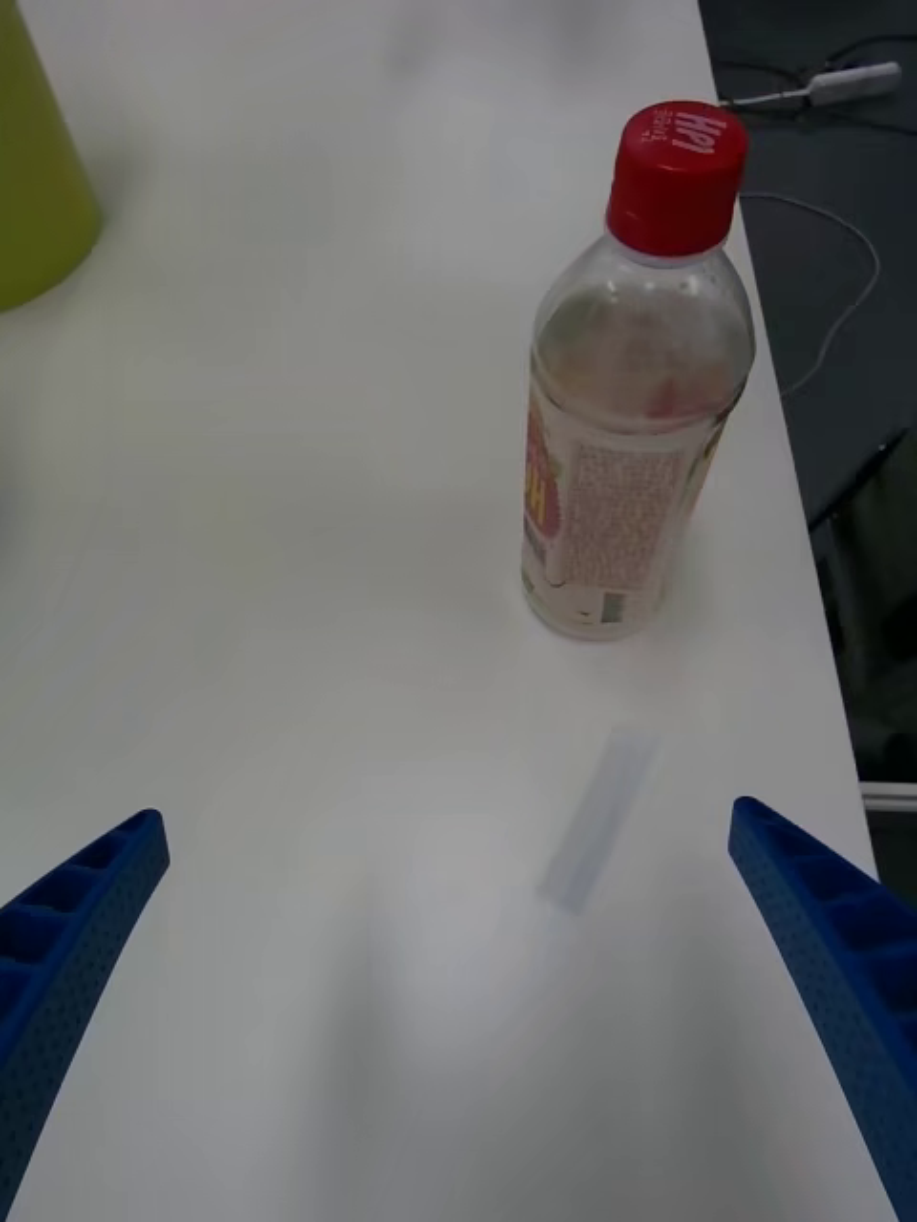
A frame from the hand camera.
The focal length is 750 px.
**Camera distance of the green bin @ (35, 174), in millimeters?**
It's 437 millimeters away.

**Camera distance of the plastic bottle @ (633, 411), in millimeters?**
It's 218 millimeters away.

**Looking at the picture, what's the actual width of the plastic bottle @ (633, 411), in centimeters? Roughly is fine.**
Close to 6 centimeters.

